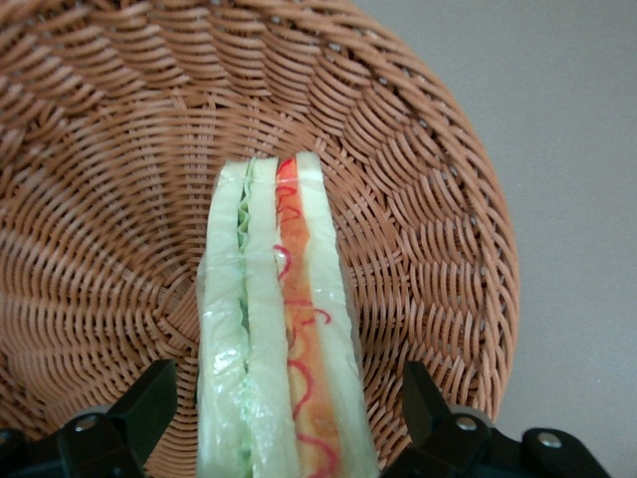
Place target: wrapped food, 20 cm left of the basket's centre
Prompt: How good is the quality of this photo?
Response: It's a little soft and grainy, with fairly dim, cool lighting.

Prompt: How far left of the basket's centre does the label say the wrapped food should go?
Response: 20 cm

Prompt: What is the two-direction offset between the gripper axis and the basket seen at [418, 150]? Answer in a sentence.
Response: Centering the claw on the basket seen at [418, 150] means moving it 5 cm right and 9 cm up.

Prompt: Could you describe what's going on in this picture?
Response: A plastic-wrapped sandwich or hot dog, with an orange-red filling, squiggly red lines and a strip of green, lies in a round brown woven basket. The basket rests on a plain grey surface. Two black gripper fingers reach in from the bottom of the view.

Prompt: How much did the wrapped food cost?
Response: The photo can't tell us that.

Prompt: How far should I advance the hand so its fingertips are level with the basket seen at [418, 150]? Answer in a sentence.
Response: The axial distance from the jaws to the basket seen at [418, 150] is 2 cm.

